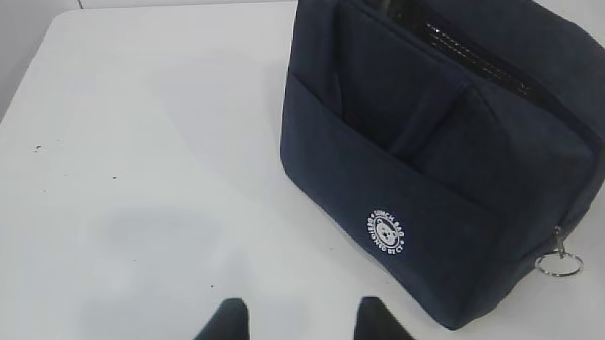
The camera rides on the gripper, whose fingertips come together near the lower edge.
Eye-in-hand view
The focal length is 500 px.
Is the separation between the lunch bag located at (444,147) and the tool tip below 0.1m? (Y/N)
N
